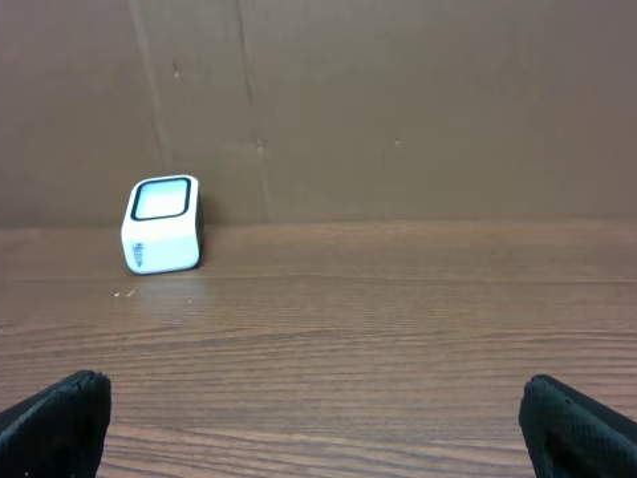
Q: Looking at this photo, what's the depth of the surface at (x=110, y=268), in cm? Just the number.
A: 55.7
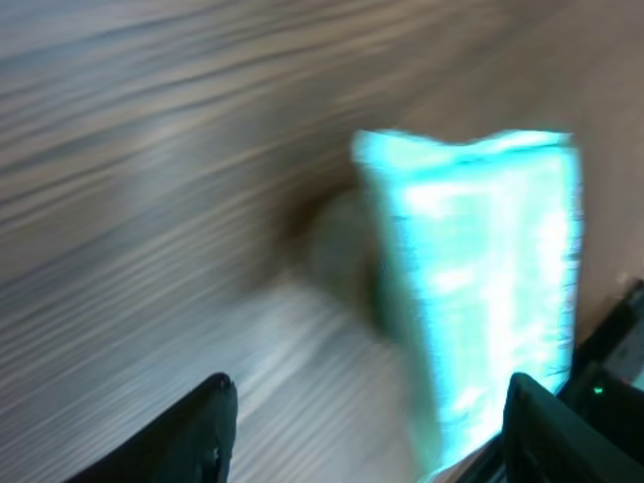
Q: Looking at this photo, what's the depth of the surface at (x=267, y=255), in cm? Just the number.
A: 21.4
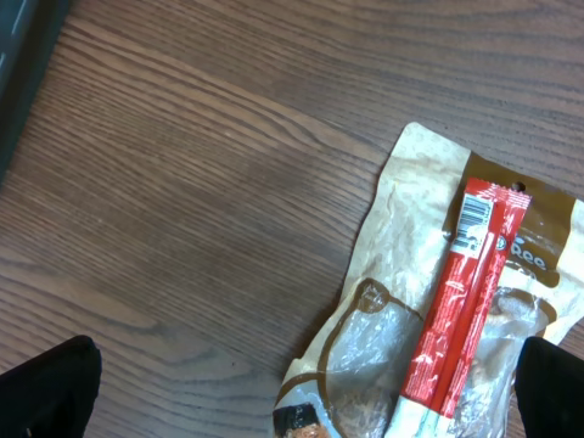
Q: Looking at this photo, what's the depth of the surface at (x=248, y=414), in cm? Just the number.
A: 25.5
